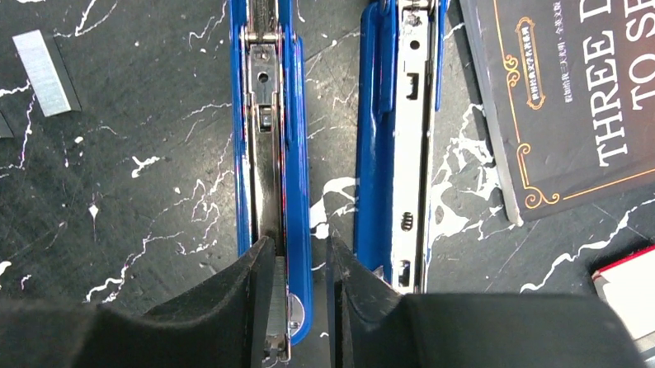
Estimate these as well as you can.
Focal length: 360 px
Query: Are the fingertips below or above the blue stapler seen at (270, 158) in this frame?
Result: below
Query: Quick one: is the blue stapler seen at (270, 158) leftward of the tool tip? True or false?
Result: true
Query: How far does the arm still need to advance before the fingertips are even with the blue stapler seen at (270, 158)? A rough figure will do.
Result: about 1 inch
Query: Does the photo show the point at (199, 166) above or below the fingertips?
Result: above
